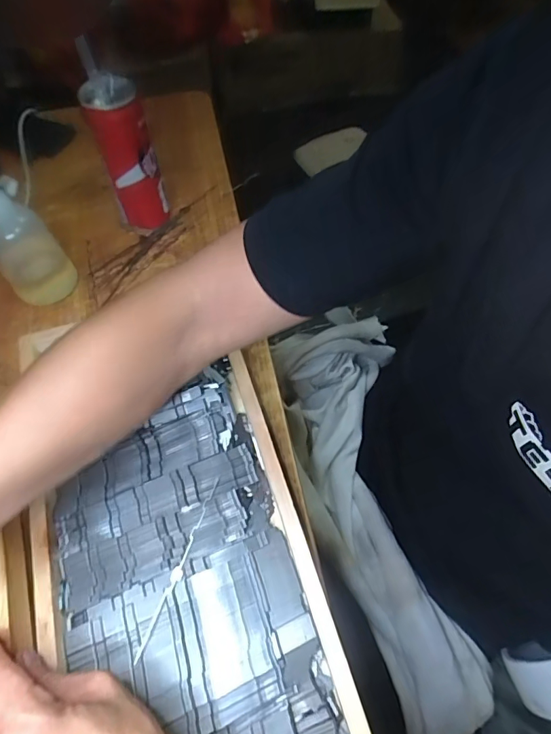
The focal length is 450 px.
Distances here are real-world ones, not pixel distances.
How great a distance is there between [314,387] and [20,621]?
0.406 m

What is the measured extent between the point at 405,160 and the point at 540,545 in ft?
0.872

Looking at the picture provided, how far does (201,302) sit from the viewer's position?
0.281 m

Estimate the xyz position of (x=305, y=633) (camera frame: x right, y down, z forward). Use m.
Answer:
(0.021, 0.187, 0.313)

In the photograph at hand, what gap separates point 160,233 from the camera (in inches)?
20.59

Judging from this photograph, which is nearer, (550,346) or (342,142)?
(550,346)

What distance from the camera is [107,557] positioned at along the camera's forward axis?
1.121ft

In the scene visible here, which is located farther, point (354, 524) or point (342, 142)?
point (342, 142)

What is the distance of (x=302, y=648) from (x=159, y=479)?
0.163 m

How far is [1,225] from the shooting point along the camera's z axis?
1.359 feet

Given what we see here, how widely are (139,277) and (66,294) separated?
0.080 metres

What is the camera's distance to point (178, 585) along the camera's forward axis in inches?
13.03

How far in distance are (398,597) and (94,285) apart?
47.5 centimetres

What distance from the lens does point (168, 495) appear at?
36.1 centimetres

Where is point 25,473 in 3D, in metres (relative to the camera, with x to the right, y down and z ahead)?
(-0.140, 0.060, 0.250)

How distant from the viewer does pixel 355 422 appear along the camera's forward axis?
590mm

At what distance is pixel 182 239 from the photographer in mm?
524

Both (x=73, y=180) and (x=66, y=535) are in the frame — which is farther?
(x=73, y=180)

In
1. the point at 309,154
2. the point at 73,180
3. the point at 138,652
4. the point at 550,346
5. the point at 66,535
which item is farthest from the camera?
the point at 309,154

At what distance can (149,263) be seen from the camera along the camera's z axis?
1.665 ft

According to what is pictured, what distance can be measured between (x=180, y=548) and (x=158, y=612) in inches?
1.75

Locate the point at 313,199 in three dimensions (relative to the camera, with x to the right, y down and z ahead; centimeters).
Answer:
(2.3, -10.0, 26.7)

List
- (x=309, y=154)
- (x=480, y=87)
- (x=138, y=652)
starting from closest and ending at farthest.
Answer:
(x=480, y=87), (x=138, y=652), (x=309, y=154)
